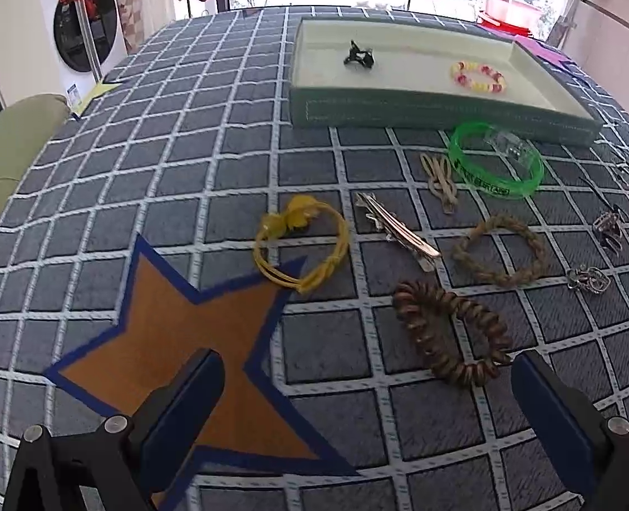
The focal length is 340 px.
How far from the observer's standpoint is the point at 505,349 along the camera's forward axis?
5.65 inches

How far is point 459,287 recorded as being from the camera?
6.53 inches

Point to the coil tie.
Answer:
(448, 330)

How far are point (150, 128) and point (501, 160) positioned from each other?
0.964ft

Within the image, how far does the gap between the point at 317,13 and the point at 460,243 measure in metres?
0.49

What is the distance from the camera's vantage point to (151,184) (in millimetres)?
218

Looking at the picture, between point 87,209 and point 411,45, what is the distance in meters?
0.39

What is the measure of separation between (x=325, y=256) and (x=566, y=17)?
94.56 inches

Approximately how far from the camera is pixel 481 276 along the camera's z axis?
0.542 feet

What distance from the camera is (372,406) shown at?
134 millimetres

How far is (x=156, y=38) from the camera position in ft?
1.41

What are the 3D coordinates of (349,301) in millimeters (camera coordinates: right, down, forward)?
(17, 22, 164)

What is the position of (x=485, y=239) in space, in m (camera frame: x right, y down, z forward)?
(0.100, -0.010, 0.184)

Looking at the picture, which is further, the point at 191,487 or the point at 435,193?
the point at 435,193

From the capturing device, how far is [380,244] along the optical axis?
0.18 m

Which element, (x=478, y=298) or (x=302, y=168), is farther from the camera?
(x=302, y=168)

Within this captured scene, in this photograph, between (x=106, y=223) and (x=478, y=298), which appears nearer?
(x=478, y=298)

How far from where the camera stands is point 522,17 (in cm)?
132.2
